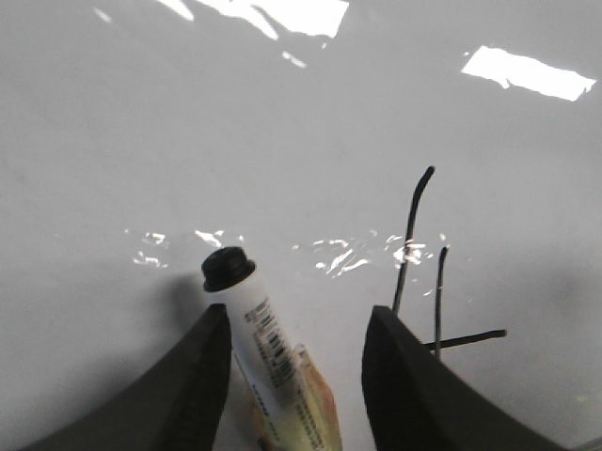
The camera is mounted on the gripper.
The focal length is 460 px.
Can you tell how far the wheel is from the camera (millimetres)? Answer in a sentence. I can't see the wheel here.
How far off is the marker from whoever took this picture (millimetres)? Answer in a sentence. The depth of the marker is 129 mm.
